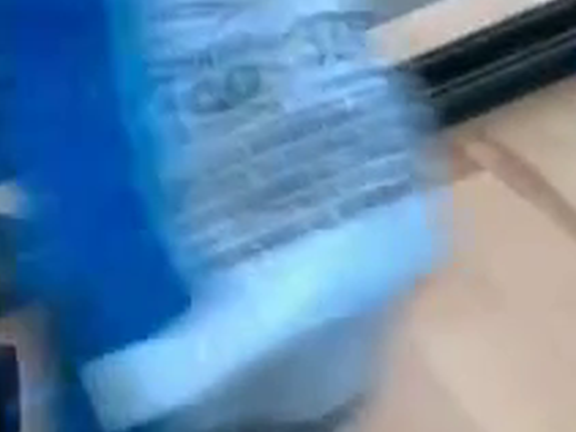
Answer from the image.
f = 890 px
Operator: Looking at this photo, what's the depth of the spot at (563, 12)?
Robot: 61.1 centimeters
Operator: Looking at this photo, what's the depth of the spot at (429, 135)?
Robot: 56.3 centimeters
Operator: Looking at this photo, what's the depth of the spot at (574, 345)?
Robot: 38.5 centimeters
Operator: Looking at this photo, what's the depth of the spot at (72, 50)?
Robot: 8.7 centimeters
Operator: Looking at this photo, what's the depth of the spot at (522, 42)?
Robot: 60.3 centimeters
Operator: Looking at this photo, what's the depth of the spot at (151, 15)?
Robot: 9.1 centimeters
